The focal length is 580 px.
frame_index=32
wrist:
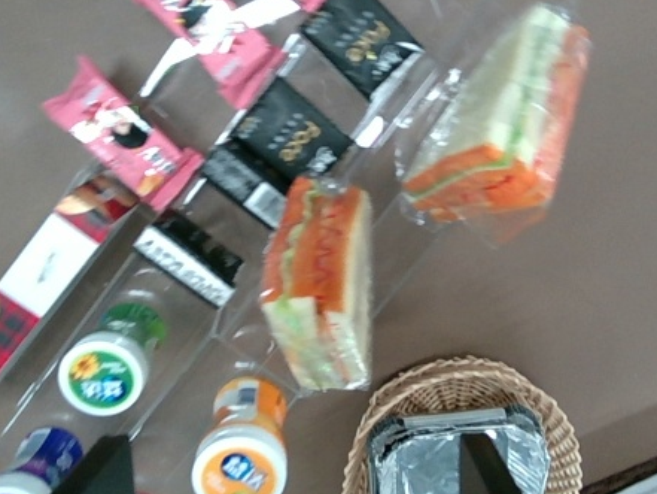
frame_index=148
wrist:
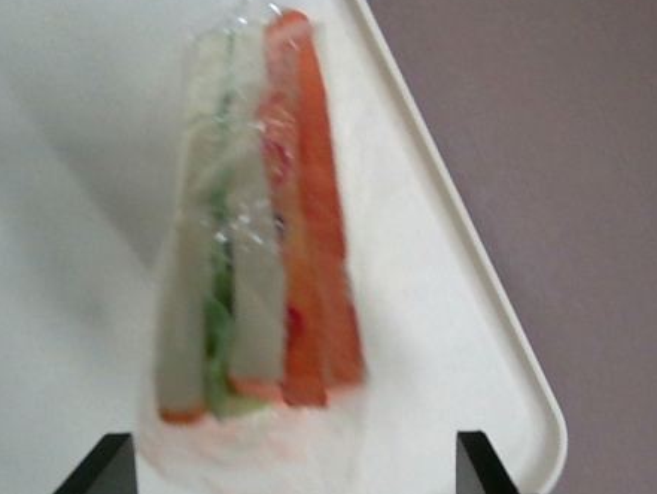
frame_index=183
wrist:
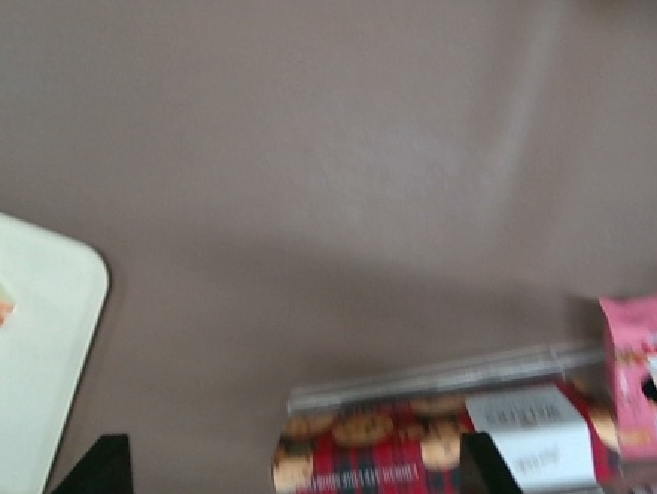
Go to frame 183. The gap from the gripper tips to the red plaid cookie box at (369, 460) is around 26 cm.
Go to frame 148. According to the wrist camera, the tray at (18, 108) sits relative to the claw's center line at 10 cm up.
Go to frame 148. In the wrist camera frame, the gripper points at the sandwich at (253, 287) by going up.
